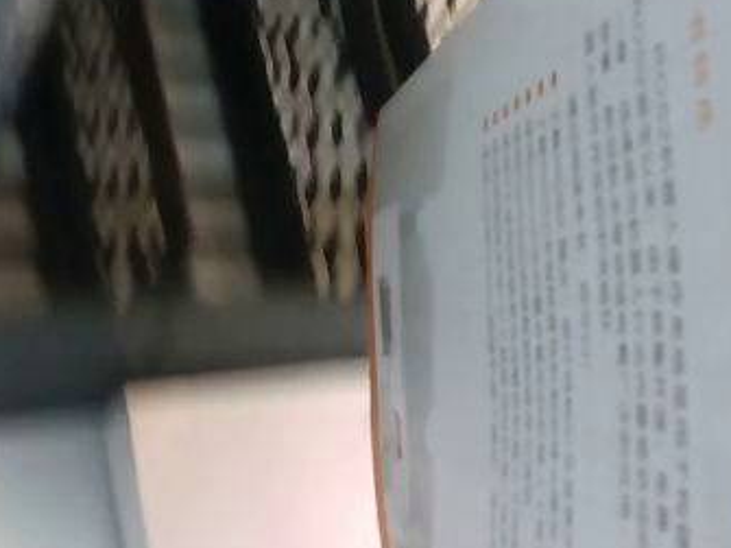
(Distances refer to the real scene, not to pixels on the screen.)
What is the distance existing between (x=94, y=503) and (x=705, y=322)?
34.3 cm

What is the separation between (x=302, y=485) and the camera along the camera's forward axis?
0.482 meters

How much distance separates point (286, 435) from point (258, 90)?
15.5 cm

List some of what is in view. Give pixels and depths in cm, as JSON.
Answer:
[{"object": "book stand", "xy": [147, 92], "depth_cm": 52.9}]

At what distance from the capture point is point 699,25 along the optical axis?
0.484 ft

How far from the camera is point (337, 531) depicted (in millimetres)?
481

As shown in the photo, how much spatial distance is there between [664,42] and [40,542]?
1.108 feet

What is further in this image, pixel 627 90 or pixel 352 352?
pixel 352 352

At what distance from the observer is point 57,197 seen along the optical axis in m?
0.491

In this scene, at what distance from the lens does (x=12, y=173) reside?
48.6 centimetres

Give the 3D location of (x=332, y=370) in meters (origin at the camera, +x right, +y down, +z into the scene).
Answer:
(-0.012, 0.037, 0.505)

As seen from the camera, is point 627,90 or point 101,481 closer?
point 627,90

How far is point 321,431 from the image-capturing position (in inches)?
19.43

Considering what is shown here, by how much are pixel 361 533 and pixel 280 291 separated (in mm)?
105

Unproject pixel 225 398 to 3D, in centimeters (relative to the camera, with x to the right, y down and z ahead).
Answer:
(-5.1, 4.5, 48.3)

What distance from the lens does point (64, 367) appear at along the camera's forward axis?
42.8 cm

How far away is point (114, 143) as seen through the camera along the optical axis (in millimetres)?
511
